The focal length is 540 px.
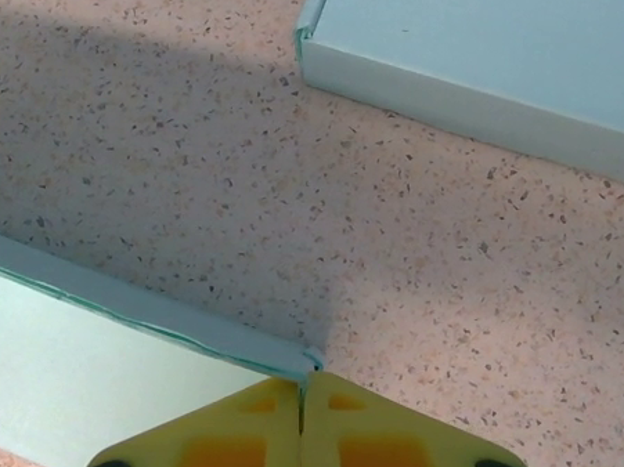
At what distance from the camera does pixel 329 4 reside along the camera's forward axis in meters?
0.200

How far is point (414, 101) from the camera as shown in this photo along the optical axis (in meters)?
0.217

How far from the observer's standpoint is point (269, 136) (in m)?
0.235

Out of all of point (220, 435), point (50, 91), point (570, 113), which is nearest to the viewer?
point (220, 435)

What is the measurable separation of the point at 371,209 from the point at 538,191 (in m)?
0.070

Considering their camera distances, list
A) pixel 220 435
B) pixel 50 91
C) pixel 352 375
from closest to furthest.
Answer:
pixel 220 435, pixel 352 375, pixel 50 91

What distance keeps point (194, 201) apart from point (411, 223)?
0.093m

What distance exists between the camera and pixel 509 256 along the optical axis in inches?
8.86

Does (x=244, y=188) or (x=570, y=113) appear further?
(x=244, y=188)

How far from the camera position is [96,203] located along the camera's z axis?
233 millimetres

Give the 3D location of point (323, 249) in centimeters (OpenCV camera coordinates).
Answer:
(0.4, 0.6, 22.7)

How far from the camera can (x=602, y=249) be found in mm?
225

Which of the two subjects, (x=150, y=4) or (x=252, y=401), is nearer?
(x=252, y=401)

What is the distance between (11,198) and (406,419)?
220 millimetres

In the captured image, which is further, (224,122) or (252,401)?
(224,122)

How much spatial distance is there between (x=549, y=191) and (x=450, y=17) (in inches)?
3.34

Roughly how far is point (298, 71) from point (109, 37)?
0.090 meters

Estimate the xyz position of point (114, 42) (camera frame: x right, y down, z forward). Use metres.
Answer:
(-0.093, -0.090, 0.244)

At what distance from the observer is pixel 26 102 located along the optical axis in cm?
24.1

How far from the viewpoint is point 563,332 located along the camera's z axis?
22.0cm

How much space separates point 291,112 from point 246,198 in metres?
0.043

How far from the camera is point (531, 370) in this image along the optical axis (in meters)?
0.218

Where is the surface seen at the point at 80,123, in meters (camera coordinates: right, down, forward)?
(-0.105, -0.050, 0.239)
